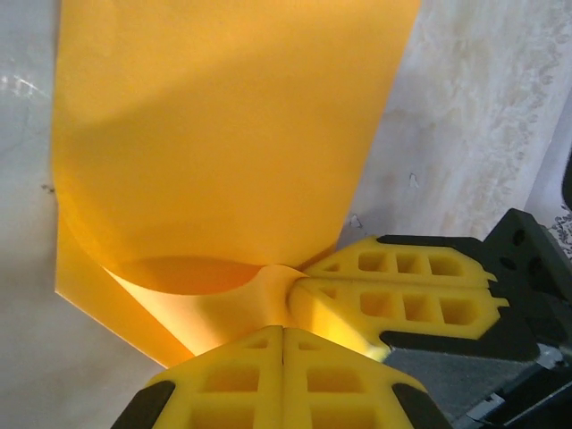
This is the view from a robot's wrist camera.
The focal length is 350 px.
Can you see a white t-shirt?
no

What depth would a depth sensor at the camera report for pixel (138, 299) in centimeters? Leave out the unit.
8.2

What's the camera depth reading for the sheet at (223, 134) in centimeters? Leave out the unit. (Use "absent" if it's out of view.)
8.6

Does pixel (31, 256) or pixel (323, 185) sit farther from the camera?
pixel (323, 185)

